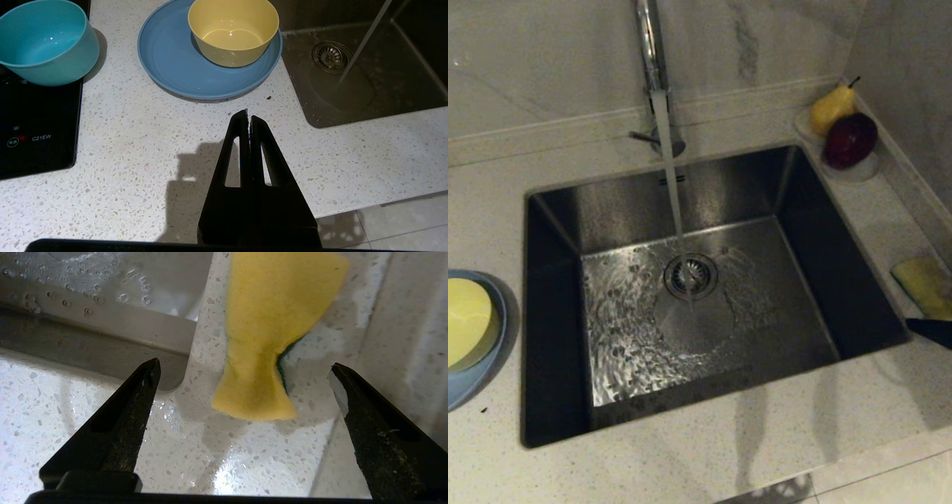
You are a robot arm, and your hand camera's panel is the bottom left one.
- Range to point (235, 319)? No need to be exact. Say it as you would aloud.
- Twelve centimetres
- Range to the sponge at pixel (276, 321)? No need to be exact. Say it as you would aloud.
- Twelve centimetres
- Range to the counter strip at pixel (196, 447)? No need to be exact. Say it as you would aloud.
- Fifteen centimetres
